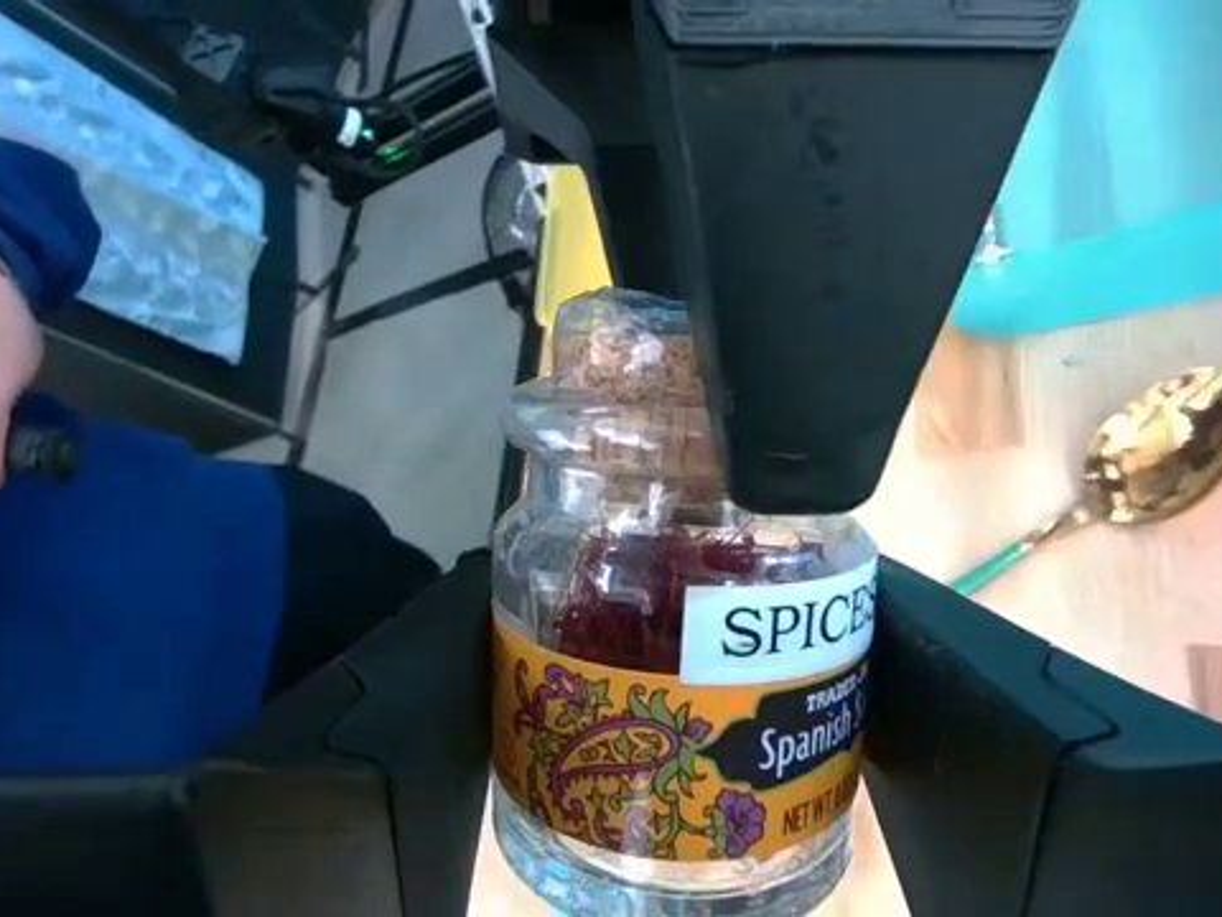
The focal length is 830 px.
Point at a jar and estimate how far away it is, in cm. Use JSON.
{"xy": [686, 607], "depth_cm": 7.3}
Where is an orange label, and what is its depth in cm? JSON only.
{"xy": [668, 767], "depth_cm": 7.5}
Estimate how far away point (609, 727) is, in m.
0.076
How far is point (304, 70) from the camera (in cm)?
70.5
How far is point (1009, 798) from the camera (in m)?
0.065
